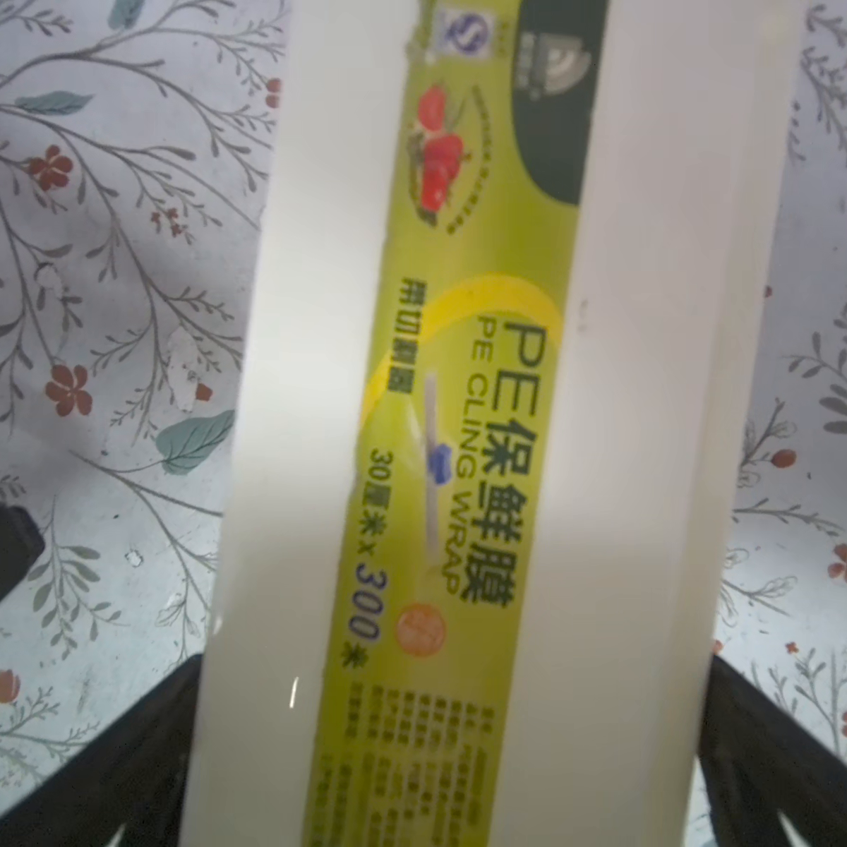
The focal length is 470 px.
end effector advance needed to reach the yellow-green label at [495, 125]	1 inch
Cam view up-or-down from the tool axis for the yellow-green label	up
